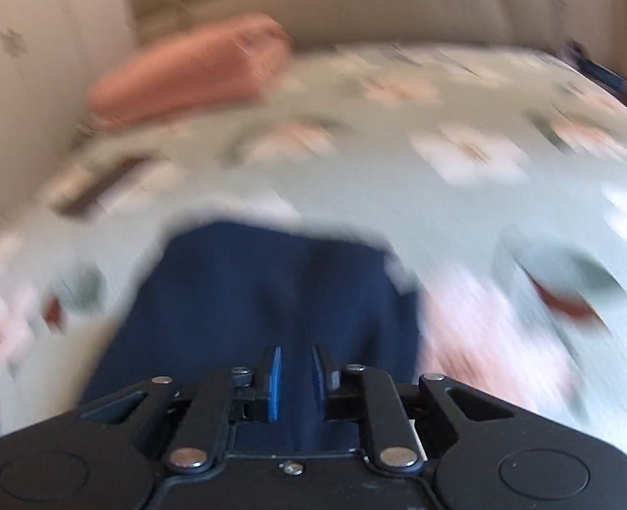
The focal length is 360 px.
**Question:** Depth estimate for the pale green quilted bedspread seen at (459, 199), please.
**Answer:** 45.3 centimeters.

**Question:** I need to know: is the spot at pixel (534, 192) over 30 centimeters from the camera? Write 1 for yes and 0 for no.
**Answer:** 1

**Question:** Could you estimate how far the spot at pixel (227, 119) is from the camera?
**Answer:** 84.4 centimeters.

